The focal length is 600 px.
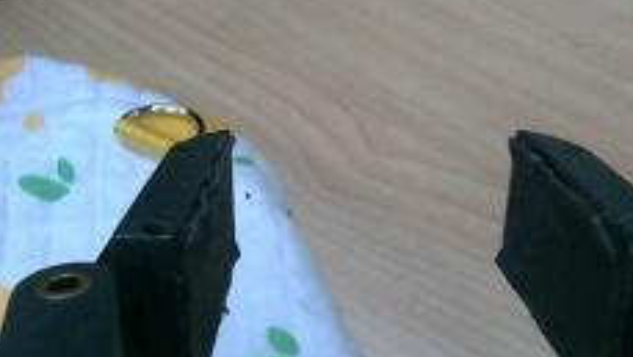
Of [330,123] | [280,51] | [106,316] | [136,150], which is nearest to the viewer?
[106,316]

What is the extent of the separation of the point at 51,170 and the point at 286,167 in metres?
0.09

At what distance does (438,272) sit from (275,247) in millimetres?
75

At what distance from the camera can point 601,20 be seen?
0.26 metres

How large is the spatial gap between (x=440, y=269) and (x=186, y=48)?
0.533 feet

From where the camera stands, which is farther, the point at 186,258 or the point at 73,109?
the point at 73,109

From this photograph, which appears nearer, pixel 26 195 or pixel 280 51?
pixel 26 195

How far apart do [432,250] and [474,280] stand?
17mm

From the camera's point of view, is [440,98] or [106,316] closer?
[106,316]

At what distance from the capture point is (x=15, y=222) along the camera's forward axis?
154 millimetres

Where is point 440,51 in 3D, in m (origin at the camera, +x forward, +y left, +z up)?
(0.262, -0.055, 0.056)

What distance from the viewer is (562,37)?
0.842 ft

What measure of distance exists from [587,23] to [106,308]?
25.5 centimetres

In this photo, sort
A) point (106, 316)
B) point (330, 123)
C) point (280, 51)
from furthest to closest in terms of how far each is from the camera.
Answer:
point (280, 51)
point (330, 123)
point (106, 316)

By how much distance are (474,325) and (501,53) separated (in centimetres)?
12.3

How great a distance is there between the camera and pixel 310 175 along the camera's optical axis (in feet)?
0.76

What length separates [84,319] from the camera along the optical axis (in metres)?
0.06

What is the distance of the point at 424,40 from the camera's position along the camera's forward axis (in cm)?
26.8

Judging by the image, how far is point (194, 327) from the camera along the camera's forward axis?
0.08m

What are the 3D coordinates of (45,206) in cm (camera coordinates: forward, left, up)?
(15.7, 7.0, -0.7)

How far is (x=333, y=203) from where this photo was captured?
8.76 inches

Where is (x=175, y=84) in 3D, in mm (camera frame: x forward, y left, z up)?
(272, 64, 43)

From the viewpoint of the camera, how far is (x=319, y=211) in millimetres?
221
